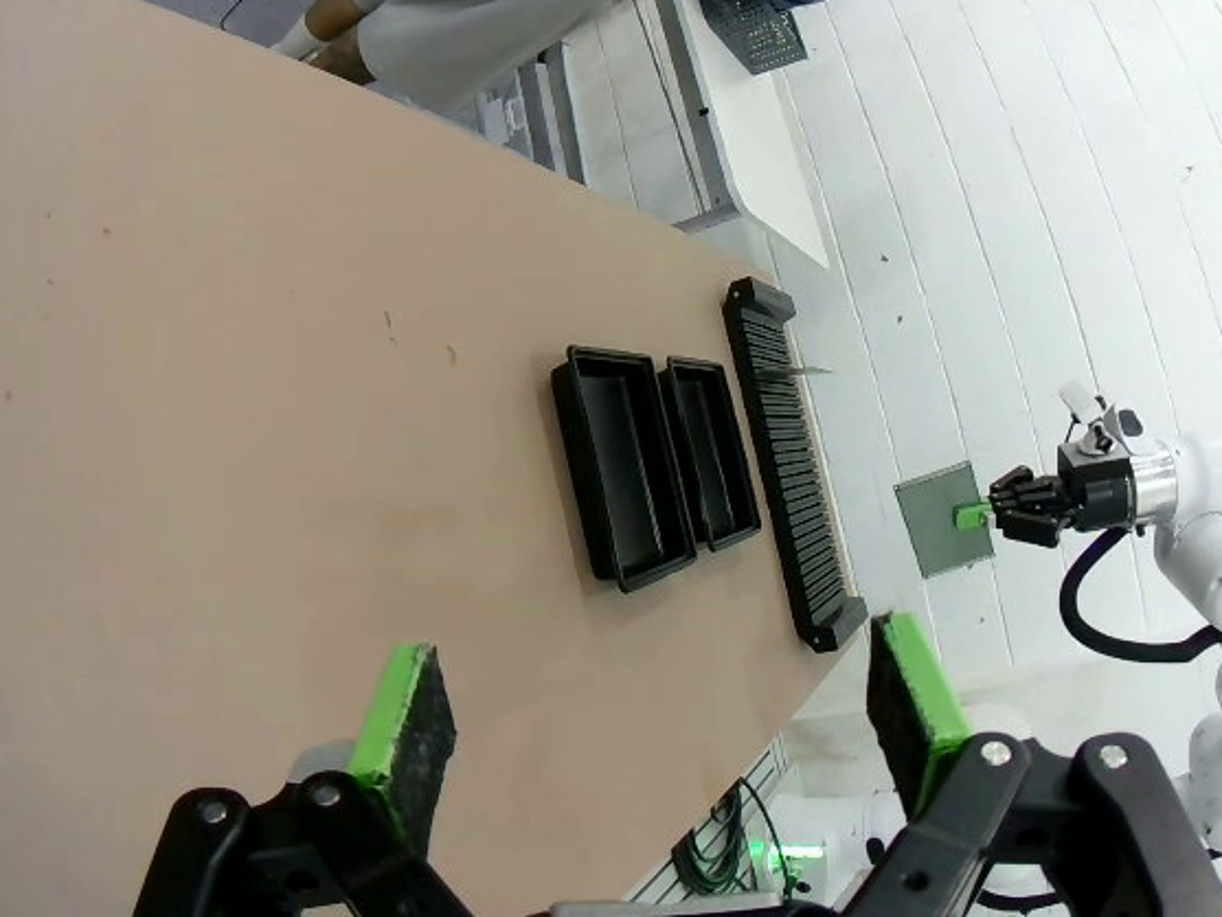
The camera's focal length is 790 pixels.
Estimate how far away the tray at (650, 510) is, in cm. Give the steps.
Actual size ≈ 18.7 cm
Opposite edges: (597, 350), (648, 582)
Size in the image = √((648 − 597)² + (582 − 350)²) = 238 px
Distance = focal length × actual size ÷ size in the image = 790 × 18.7 ÷ 238 = 62.1 cm
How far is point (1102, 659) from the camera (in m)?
1.776
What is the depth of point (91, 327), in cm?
27.6
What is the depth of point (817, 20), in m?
2.197
